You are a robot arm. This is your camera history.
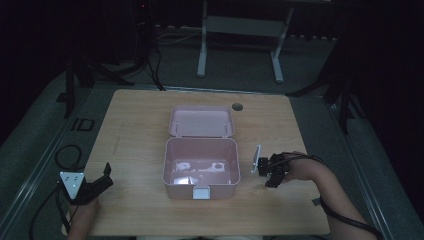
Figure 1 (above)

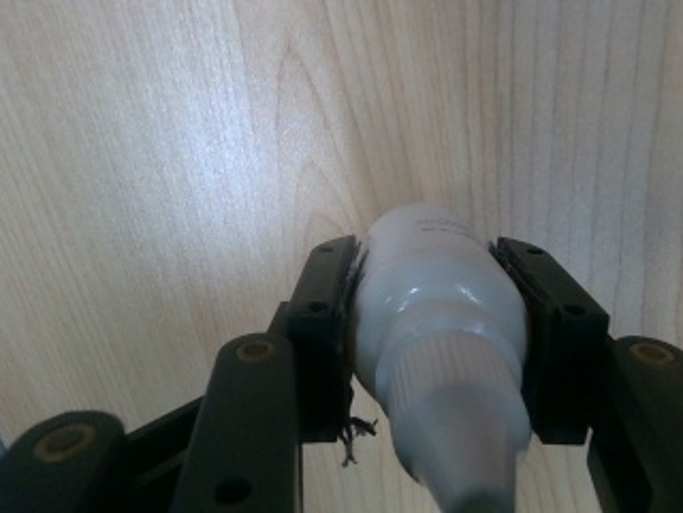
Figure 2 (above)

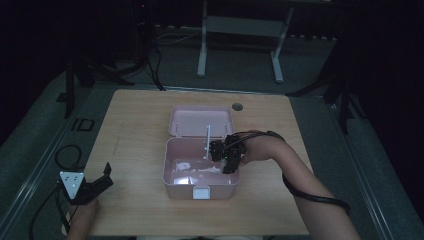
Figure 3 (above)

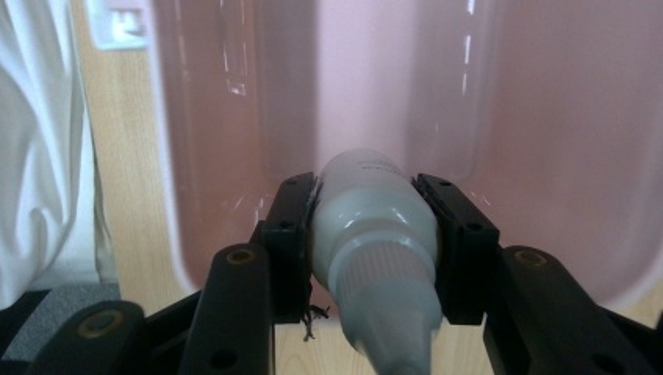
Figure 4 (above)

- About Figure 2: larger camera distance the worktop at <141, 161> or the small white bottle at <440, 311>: worktop
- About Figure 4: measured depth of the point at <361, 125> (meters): 0.220
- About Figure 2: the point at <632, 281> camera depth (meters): 0.143
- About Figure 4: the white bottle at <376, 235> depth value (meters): 0.073
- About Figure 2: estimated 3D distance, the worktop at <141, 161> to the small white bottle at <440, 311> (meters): 0.102
